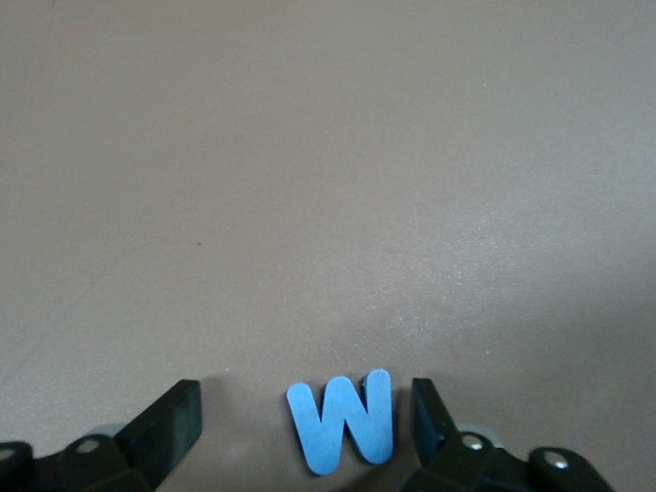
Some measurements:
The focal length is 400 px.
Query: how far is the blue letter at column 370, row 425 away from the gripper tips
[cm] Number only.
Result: 3.4
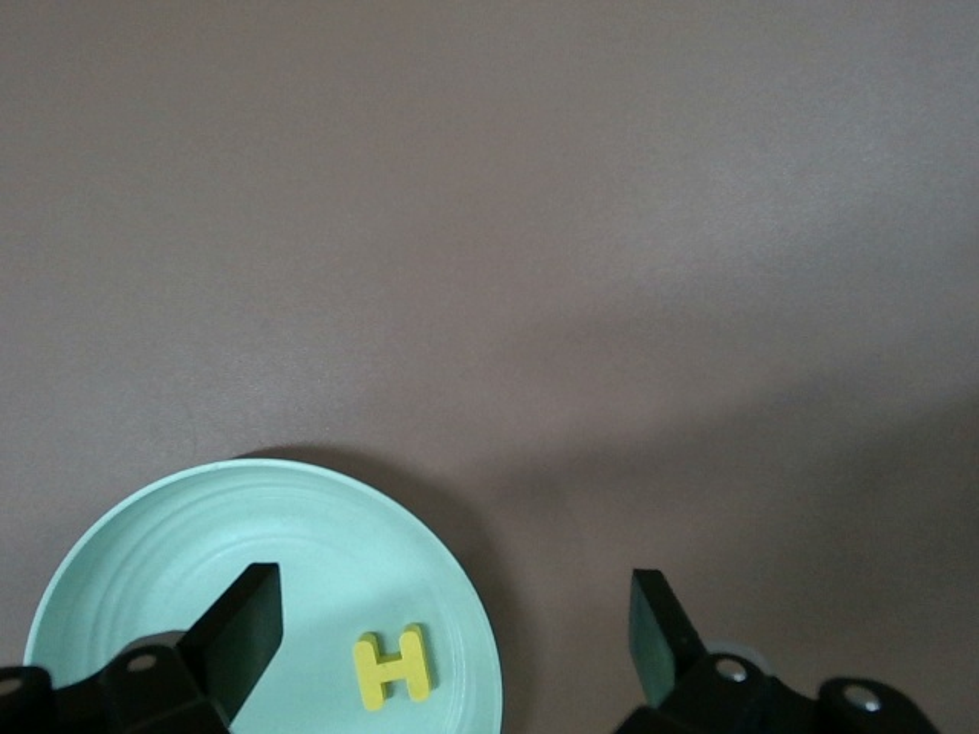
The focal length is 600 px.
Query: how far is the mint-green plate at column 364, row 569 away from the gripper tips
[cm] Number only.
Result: 11.5
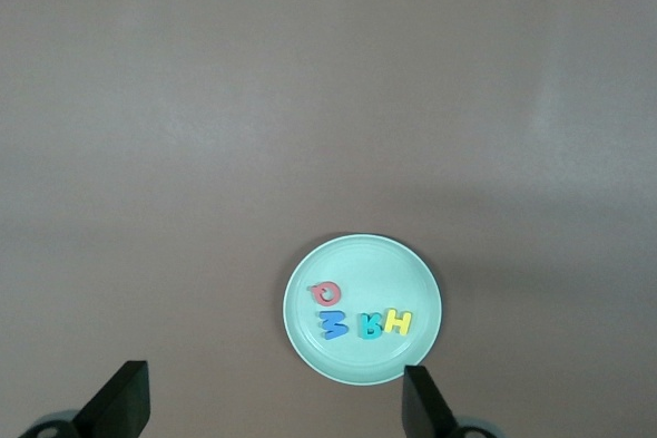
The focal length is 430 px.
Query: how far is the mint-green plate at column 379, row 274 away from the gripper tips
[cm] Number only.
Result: 41.4
